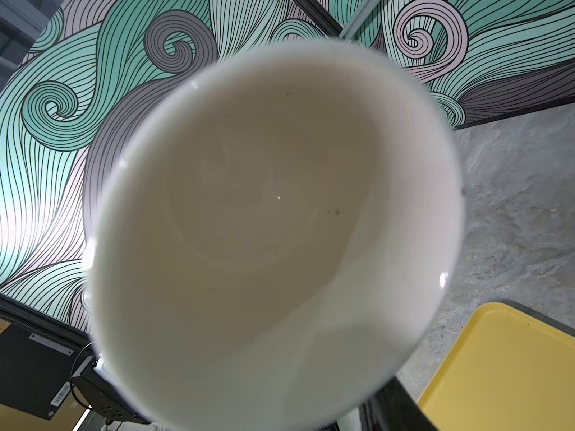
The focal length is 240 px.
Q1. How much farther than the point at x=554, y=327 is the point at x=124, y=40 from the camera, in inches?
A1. Approximately 13.0 in

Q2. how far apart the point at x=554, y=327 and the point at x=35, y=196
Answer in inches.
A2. Approximately 39.1 in

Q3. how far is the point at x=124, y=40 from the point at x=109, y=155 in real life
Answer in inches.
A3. Approximately 10.3 in

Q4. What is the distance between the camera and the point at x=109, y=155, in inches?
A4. Approximately 24.7 in

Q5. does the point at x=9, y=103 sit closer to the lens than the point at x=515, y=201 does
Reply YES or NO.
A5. NO

